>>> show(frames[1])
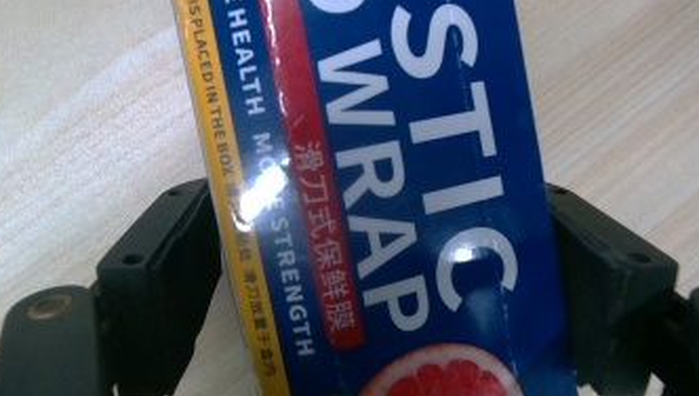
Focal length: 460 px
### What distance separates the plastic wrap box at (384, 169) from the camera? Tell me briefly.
Roughly 5.8 cm from the viewpoint.

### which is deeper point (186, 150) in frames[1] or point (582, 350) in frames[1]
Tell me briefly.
Point (186, 150) in frames[1].

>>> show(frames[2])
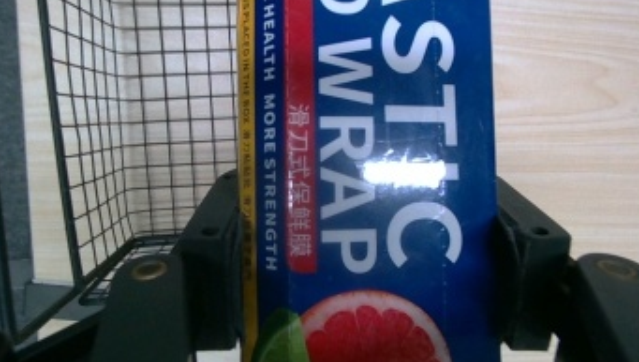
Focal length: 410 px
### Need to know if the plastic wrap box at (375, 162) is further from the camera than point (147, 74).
no

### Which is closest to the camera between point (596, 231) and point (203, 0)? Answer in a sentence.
That would be point (203, 0).

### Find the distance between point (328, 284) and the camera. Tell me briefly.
About 6.2 cm.

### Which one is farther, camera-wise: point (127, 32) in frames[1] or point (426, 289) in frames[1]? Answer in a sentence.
Point (127, 32) in frames[1] is the farther one.

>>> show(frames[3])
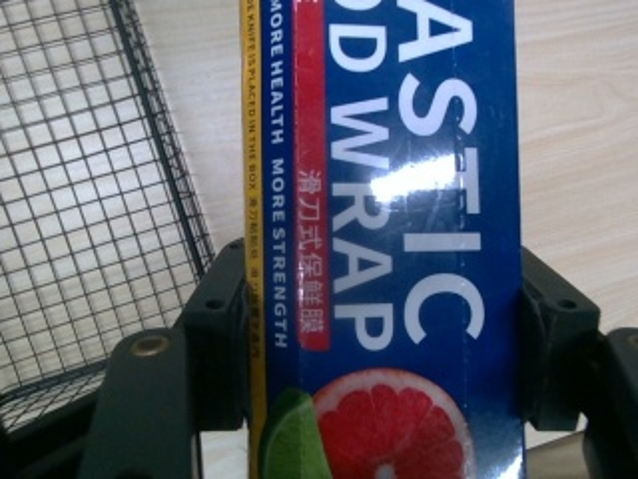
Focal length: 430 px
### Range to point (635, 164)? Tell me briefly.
Depth: 31.2 cm.

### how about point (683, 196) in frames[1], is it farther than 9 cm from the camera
yes

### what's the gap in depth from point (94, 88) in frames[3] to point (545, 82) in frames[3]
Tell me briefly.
3.9 cm farther.

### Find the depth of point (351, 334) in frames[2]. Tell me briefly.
Looks like 6.3 cm.

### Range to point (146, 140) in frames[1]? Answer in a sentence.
I'd estimate 10.6 cm.

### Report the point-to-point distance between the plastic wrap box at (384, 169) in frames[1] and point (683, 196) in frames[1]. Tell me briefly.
Close to 13.4 cm.

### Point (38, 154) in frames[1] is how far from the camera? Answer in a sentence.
That's 10.1 cm.

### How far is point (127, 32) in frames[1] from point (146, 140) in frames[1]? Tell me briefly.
Estimated: 2.6 cm.

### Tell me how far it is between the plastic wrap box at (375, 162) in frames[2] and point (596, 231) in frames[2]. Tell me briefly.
Best guess: 29.6 cm.

